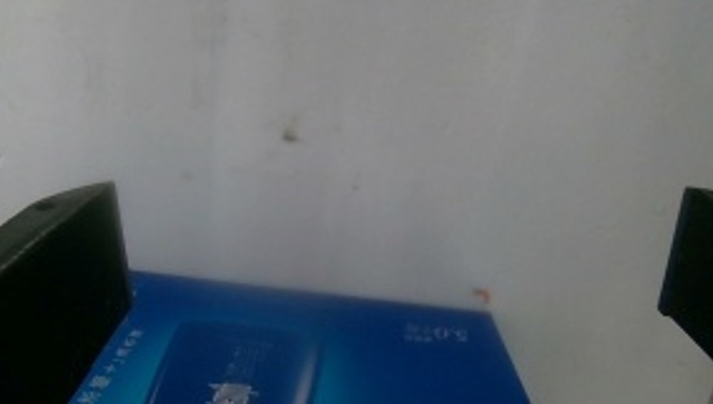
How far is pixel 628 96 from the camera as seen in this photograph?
267mm

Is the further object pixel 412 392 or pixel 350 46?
pixel 350 46

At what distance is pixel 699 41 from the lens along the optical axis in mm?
259

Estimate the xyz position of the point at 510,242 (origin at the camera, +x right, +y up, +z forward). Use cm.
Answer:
(8.1, -2.1, 29.1)

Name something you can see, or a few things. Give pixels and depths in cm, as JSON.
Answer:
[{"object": "blue box", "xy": [310, 397], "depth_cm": 21.7}]

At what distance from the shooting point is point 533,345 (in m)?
0.31

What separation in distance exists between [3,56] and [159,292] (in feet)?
0.46

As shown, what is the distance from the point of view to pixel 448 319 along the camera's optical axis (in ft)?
0.95

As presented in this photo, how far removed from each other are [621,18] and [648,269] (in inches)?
5.25

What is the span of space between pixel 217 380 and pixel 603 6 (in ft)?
0.78

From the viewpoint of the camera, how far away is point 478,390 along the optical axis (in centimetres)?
23.7

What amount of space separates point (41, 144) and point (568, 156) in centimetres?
26.7

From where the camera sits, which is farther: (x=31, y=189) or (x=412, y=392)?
(x=31, y=189)

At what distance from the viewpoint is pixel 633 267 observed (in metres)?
0.30

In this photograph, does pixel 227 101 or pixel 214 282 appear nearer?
pixel 227 101

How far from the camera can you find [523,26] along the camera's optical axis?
0.26 meters

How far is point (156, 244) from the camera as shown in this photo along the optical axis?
0.944ft

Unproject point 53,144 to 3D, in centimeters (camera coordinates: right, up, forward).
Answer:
(-15.4, 2.9, 27.0)
